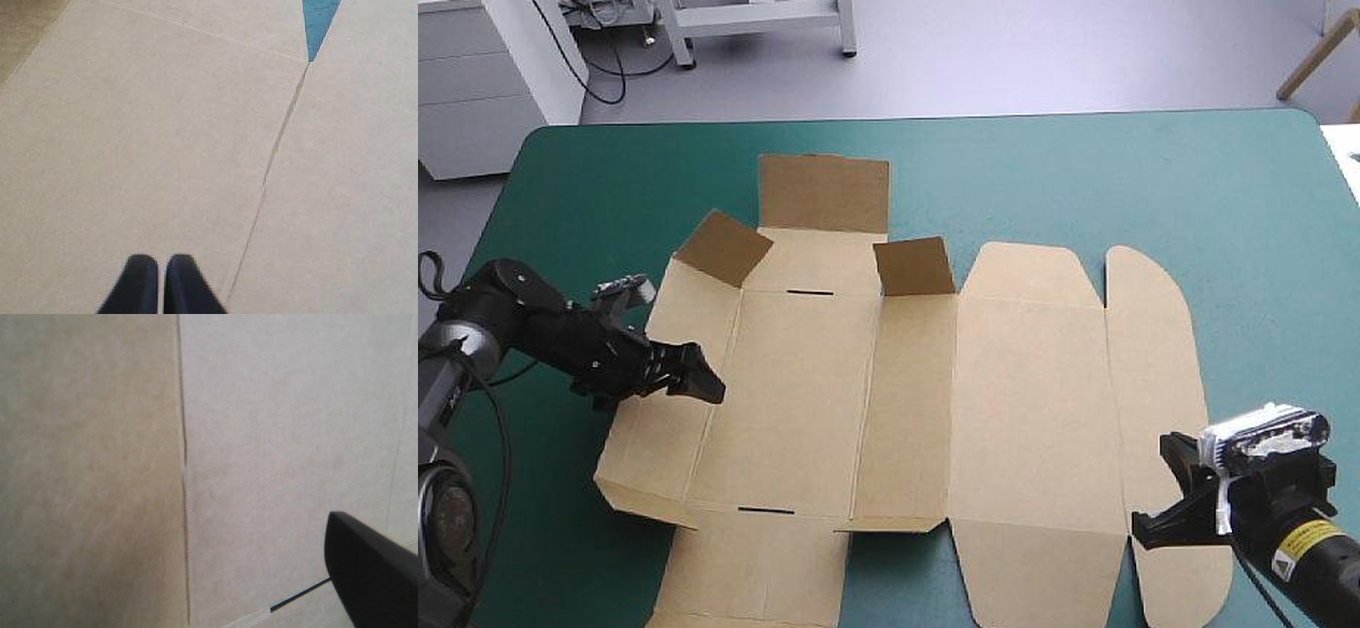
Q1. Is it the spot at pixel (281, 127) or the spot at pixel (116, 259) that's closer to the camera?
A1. The spot at pixel (116, 259).

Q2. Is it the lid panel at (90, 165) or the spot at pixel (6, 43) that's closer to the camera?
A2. The lid panel at (90, 165).

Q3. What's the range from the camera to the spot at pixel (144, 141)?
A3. 34.8 cm.

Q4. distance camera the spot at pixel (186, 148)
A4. 34.7 cm.

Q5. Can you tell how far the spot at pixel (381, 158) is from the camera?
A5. 34.8 cm.

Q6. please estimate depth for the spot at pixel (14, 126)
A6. 34.9 cm.

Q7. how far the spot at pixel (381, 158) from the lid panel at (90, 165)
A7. 17.8 cm.

